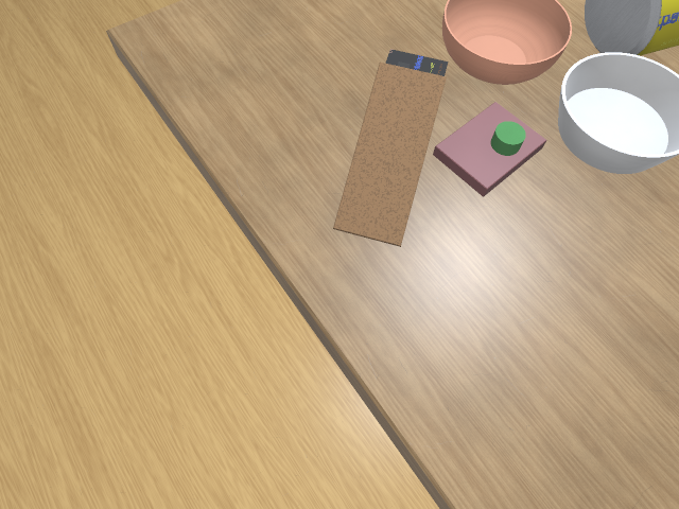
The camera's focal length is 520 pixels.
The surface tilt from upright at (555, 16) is 7°.
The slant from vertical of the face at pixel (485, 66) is 5°.
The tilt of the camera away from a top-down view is 28°.
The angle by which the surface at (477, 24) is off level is 40°.
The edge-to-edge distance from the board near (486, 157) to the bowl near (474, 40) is 1.4 cm.
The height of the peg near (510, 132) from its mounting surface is 1.2 cm.
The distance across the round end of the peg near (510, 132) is 2.1 cm.
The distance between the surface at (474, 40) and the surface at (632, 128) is 14.0 cm.
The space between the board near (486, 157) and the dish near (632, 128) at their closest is 1.4 cm.
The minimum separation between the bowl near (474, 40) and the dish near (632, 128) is 1.2 cm.
